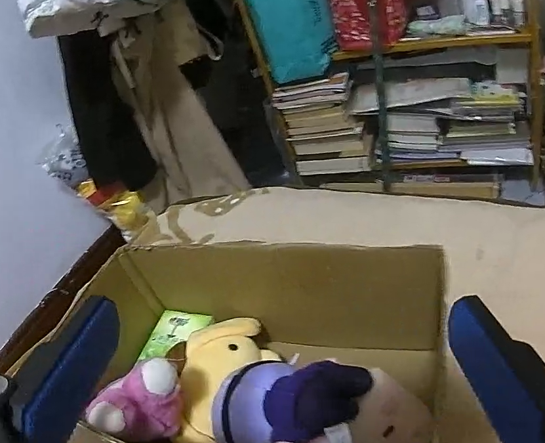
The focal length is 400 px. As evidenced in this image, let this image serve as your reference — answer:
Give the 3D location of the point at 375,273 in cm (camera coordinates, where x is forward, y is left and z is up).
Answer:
(23.9, -6.2, -3.2)

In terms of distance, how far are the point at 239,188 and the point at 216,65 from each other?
35.4 centimetres

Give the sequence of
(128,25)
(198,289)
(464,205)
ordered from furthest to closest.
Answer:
(128,25), (464,205), (198,289)

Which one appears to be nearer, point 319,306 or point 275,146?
point 319,306

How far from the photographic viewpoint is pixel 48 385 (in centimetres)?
7.2

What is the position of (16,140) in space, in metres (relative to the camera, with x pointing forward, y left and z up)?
(0.979, 0.740, 0.216)

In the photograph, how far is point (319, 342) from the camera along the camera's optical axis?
1.009ft

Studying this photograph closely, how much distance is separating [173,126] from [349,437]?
3.302ft

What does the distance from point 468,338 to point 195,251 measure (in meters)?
0.213

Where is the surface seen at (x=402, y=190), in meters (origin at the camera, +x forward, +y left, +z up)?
(1.054, -0.350, 0.080)

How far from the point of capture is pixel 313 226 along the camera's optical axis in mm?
456

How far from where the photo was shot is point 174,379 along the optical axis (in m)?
0.212

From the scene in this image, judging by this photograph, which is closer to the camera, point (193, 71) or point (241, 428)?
point (241, 428)

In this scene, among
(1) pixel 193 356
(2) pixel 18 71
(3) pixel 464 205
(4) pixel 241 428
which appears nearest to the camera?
(4) pixel 241 428

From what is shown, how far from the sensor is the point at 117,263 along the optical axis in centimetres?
30.6

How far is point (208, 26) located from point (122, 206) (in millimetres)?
565

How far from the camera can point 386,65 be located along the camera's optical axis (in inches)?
35.80

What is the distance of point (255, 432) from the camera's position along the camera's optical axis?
7.36 inches

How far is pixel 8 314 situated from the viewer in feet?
3.311

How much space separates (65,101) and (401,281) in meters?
1.180

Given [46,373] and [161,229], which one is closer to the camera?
[46,373]

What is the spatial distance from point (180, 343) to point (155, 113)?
85.6 centimetres

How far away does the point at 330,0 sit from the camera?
0.819m
